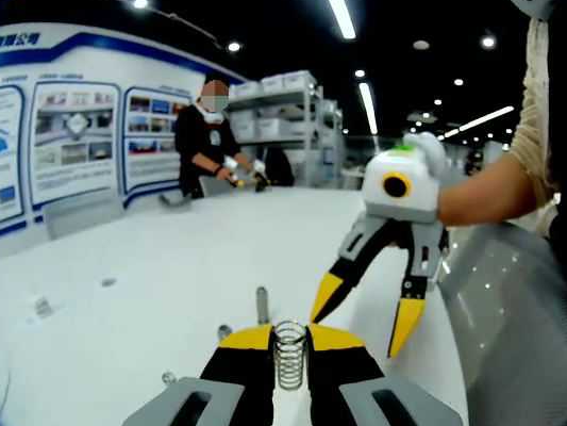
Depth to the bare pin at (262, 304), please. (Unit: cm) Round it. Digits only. 27
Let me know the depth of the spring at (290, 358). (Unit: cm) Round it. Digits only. 10
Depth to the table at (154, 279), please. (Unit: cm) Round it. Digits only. 38
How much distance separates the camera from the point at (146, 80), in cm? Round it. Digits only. 177
